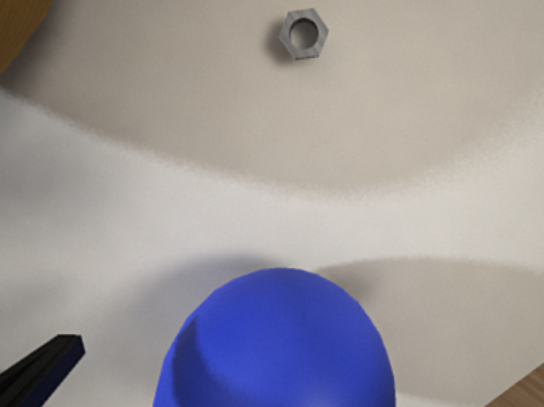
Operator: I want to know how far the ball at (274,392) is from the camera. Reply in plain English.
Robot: Along the camera's viewing axis, the ball at (274,392) is 7.1 cm out.
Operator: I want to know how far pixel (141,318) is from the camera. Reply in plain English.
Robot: Along the camera's viewing axis, pixel (141,318) is 14.2 cm out.
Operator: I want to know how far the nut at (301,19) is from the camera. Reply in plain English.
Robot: Along the camera's viewing axis, the nut at (301,19) is 8.9 cm out.
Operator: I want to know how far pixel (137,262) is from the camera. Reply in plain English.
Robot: Along the camera's viewing axis, pixel (137,262) is 13.2 cm out.
